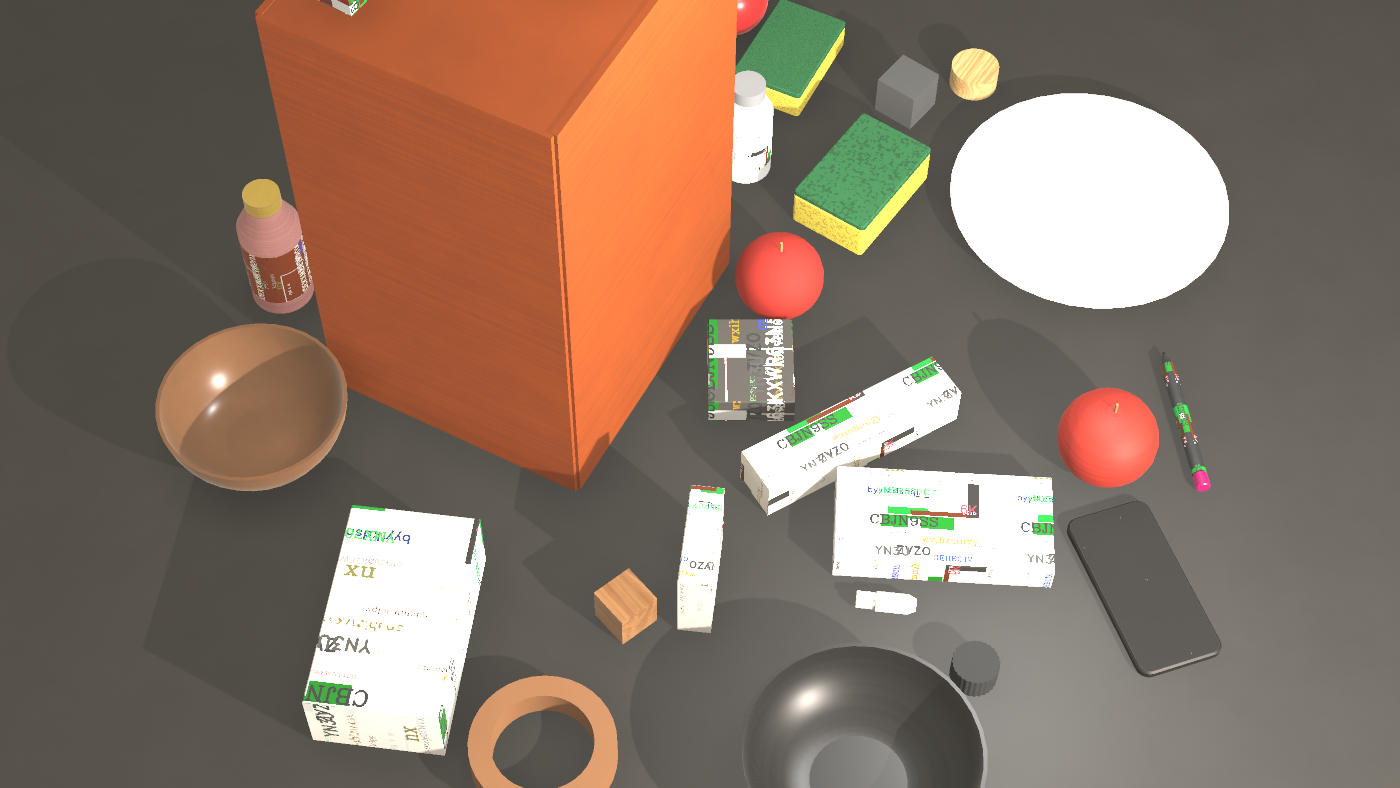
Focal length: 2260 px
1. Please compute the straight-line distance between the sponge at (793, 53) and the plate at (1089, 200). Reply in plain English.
They're about 0.30m apart.
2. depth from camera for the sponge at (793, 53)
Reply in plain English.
I'd estimate 2.03m.
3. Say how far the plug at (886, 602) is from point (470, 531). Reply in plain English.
About 0.32m.
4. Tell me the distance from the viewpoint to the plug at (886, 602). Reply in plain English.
I'd say 1.73m.
